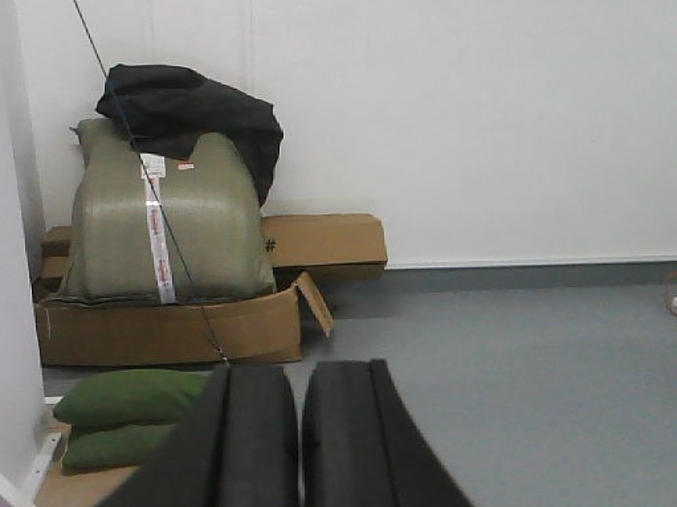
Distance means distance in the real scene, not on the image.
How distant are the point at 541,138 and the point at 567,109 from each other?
137 mm

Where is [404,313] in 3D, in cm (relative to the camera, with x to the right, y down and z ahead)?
(24.5, 22.1, 243.8)

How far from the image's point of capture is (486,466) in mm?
1584

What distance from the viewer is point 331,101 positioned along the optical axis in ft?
7.674

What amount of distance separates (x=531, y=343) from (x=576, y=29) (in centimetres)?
112.4

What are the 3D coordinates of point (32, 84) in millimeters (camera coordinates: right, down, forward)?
(-1048, -582, 2172)

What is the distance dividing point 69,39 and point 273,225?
933 mm

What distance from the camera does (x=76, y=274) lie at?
1.807 m

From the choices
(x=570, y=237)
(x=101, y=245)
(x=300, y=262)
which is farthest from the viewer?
(x=570, y=237)

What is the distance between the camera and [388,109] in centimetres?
237.6

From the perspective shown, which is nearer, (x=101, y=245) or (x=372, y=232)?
(x=101, y=245)

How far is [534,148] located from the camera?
8.199 ft

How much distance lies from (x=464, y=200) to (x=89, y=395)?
5.176ft

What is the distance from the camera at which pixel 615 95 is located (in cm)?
246.8

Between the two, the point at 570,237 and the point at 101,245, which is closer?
the point at 101,245

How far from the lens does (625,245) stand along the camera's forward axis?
2689 mm

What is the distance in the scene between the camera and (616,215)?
263.9cm

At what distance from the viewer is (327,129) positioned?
2.372 m

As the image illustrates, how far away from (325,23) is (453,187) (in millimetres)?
777

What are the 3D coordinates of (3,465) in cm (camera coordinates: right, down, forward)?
(-68.5, 43.4, 130.8)

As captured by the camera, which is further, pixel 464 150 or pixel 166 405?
pixel 464 150

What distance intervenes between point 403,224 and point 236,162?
2.559 feet

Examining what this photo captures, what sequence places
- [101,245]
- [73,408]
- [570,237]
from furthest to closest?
1. [570,237]
2. [101,245]
3. [73,408]
